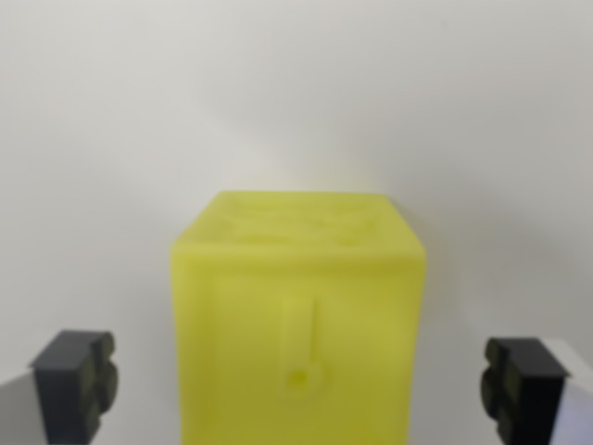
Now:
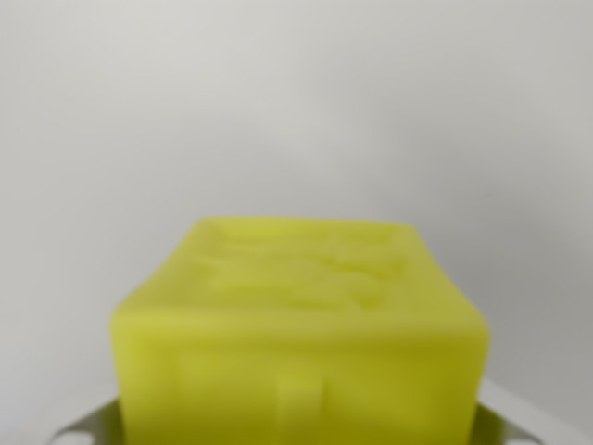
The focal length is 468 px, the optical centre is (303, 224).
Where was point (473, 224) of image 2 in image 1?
out of view
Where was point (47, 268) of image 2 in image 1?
out of view
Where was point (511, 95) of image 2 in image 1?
out of view
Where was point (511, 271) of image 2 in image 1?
out of view
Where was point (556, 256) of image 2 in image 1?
out of view
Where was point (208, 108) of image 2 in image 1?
[85, 137]
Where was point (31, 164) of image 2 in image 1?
out of view
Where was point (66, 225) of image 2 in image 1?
out of view
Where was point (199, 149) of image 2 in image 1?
[72, 227]
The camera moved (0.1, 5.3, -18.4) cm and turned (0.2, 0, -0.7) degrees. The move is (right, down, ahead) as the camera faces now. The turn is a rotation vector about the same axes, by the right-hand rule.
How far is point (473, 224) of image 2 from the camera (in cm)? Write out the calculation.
In image 1: out of view, so can't triangulate
Depth ≈ 34.8 cm
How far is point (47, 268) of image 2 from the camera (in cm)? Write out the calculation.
In image 1: out of view, so can't triangulate
Depth ≈ 35.6 cm
